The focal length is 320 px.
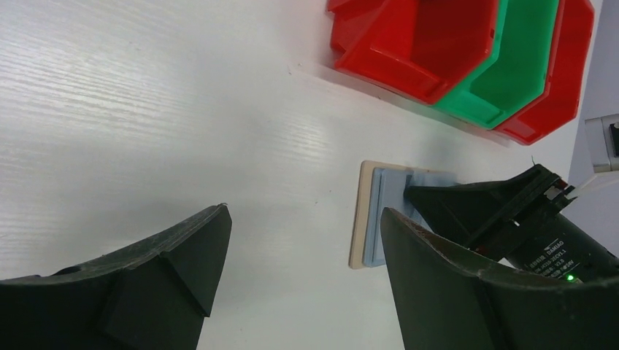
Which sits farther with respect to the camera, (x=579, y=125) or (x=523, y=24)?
(x=579, y=125)

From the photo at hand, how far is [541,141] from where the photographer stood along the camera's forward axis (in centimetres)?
55.7

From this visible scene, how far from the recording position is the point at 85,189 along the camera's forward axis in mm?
175

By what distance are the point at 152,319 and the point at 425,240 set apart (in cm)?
8.0

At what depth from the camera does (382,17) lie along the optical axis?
20.9cm

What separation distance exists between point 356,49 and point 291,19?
0.191 ft

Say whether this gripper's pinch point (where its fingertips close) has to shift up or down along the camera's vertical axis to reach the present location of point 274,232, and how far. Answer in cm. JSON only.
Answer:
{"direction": "down", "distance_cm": 2.7}

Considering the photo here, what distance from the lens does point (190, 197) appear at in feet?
0.69

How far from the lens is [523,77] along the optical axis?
1.118ft

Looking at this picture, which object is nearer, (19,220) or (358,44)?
(19,220)

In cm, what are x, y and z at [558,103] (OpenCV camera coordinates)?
(32.5, -9.9, 41.5)

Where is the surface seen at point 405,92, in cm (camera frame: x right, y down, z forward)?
(8.1, -7.6, 28.0)

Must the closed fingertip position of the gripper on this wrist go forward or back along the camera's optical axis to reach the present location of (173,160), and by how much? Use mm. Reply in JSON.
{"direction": "forward", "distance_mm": 51}

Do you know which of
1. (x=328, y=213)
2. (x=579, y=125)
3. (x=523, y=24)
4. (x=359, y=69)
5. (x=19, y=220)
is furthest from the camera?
(x=579, y=125)

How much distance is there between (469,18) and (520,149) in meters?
0.32

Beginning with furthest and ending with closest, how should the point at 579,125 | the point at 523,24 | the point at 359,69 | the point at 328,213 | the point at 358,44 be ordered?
the point at 579,125 → the point at 523,24 → the point at 328,213 → the point at 359,69 → the point at 358,44

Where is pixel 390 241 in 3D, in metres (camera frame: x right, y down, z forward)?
(0.031, 0.026, 0.130)

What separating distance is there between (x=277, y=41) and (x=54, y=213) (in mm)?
177

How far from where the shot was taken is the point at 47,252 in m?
0.17

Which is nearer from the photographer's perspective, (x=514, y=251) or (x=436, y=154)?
(x=514, y=251)

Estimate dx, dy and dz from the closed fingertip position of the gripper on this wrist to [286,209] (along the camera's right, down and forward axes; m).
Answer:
(-0.017, 0.008, 0.106)

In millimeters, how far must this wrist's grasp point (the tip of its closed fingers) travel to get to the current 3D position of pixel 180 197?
100

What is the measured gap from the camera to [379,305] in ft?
1.11

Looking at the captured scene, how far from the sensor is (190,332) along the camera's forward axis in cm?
10.5

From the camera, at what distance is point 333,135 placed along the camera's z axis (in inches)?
10.87

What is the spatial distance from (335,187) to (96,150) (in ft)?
0.59

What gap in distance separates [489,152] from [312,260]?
32.2 centimetres
